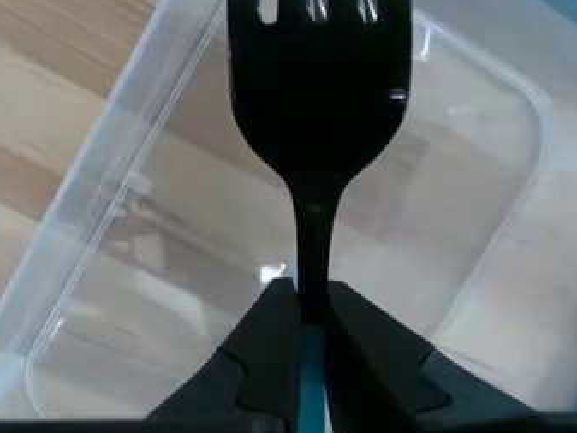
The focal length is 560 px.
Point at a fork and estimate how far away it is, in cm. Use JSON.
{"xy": [317, 62], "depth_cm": 9.2}
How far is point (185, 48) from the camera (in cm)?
17.3
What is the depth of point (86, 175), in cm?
17.5
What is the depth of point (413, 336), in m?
0.08
